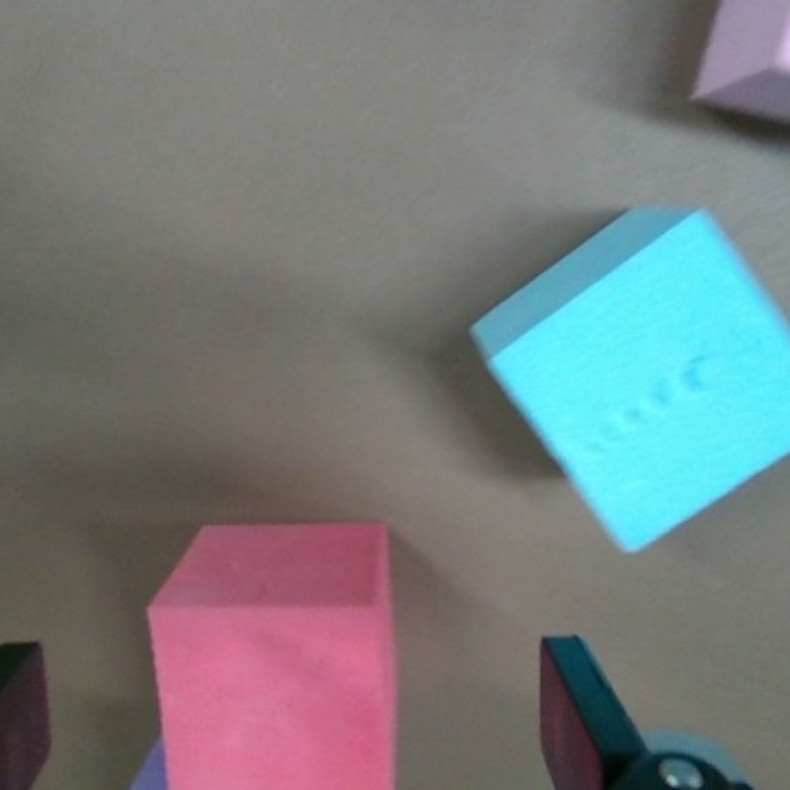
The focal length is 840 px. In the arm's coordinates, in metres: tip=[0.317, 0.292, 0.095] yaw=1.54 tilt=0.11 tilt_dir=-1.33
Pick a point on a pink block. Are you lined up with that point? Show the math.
Pink block: pixel (270, 619)
Going straight down, the gripper lands at: (345, 490)
Error right in the picture: about -0.013 m
Error up in the picture: about -0.013 m
Picture right, in the arm's axes = (cos(yaw), sin(yaw)) = (cos(1.54), sin(1.54)) = (0.031, 1.000)
Picture up, in the arm's axes = (-sin(yaw), cos(yaw)) = (-1.000, 0.031)
Move = error right * picture right + error up * picture up = -0.013 * (0.031, 1.000) + (-0.013) * (-1.000, 0.031) = (0.013, -0.013) m
Goal = tip + move = (0.317, 0.292) + (0.013, -0.013) = (0.330, 0.279) m
Length of the move = sqrt(0.013^2 + (-0.013)^2) = 0.018 m
Lined up (within 0.02 m)? 0.018 < 0.02, so yes
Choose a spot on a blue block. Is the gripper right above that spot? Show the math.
Blue block: pixel (656, 370)
Going straight down, the gripper lands at: (345, 490)
Error right in the picture: about 0.078 m
Error up in the picture: about 0.048 m
Picture right, in the arm's axes = (cos(yaw), sin(yaw)) = (cos(1.54), sin(1.54)) = (0.031, 1.000)
Picture up, in the arm's axes = (-sin(yaw), cos(yaw)) = (-1.000, 0.031)
Move = error right * picture right + error up * picture up = 0.078 * (0.031, 1.000) + 0.048 * (-1.000, 0.031) = (-0.046, 0.079) m
Goal = tip + move = (0.317, 0.292) + (-0.046, 0.079) = (0.271, 0.371) m
Length of the move = sqrt((-0.046)^2 + 0.079^2) = 0.091 m
Lined up (within 0.02 m)? 0.091 >= 0.02, so no
